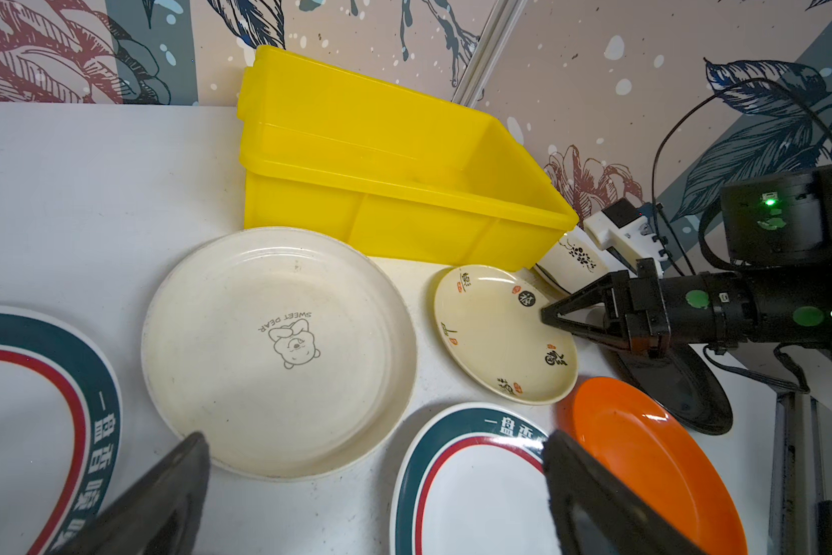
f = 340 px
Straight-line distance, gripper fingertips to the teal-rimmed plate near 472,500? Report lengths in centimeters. 20.0
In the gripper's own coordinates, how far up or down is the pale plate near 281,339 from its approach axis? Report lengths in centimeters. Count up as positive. -9.4
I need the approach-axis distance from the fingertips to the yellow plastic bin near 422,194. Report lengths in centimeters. 24.8
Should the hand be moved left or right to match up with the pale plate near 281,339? left
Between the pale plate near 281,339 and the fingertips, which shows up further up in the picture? the pale plate near 281,339
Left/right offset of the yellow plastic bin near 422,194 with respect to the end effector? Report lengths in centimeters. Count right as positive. 4.9
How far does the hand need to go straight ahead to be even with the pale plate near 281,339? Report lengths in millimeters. 157
